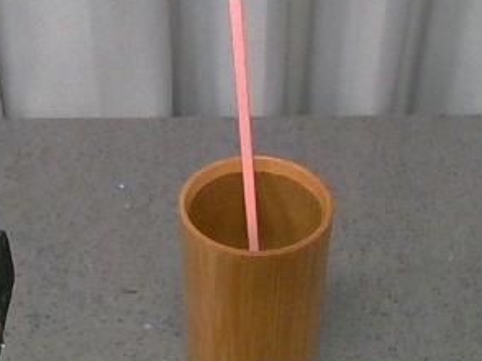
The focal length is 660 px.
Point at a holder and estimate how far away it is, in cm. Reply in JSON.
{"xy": [256, 281], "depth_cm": 32.8}
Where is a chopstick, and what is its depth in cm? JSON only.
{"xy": [243, 112], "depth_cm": 37.7}
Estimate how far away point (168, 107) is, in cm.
68.3
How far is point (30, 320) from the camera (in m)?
0.444
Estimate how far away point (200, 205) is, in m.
0.367
